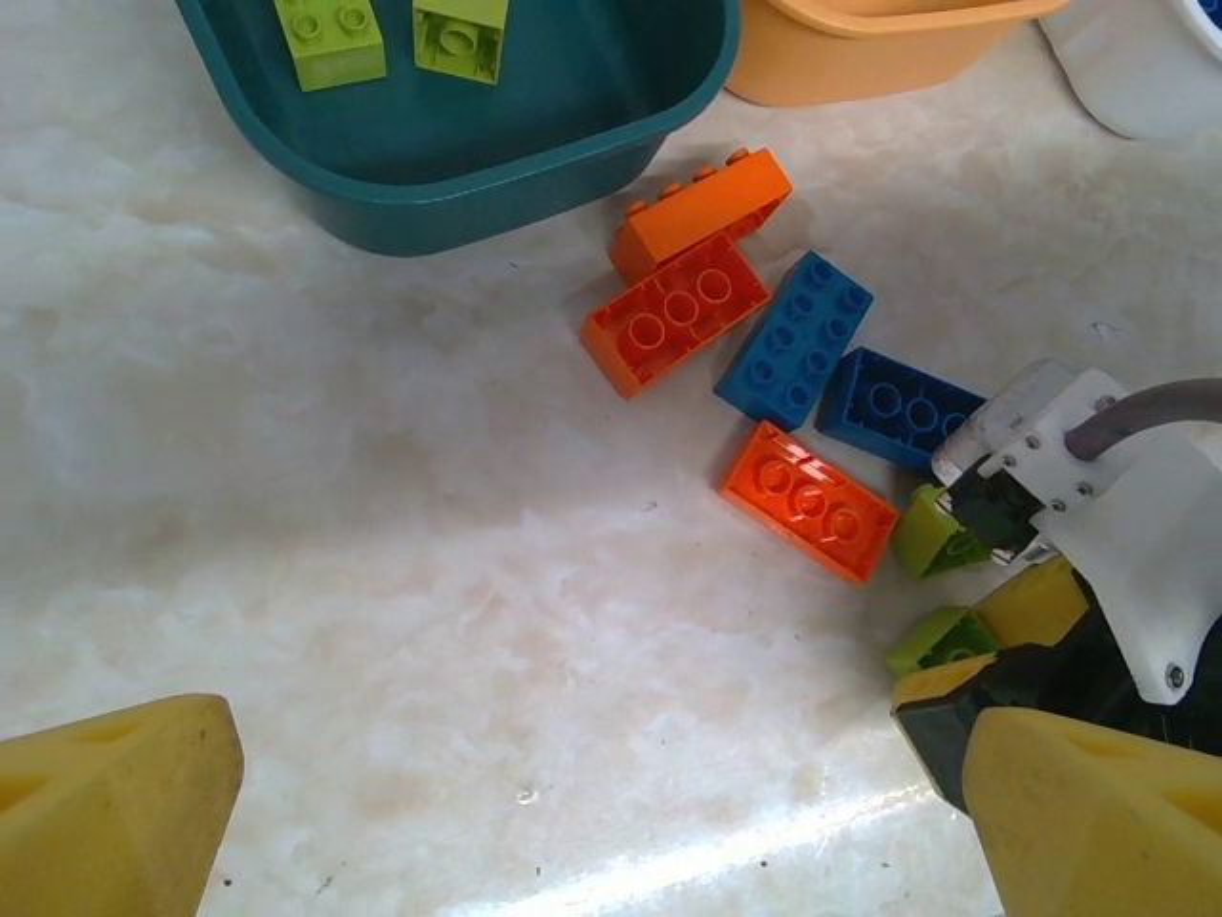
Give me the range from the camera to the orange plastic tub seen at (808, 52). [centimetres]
27.1 cm
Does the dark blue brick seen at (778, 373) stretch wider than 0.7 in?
yes
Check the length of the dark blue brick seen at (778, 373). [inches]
2.6 in
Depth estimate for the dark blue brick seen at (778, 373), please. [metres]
0.273 m
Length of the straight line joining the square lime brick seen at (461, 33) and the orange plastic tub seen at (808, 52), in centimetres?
12.7 cm
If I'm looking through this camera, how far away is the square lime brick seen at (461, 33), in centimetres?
27.2 cm
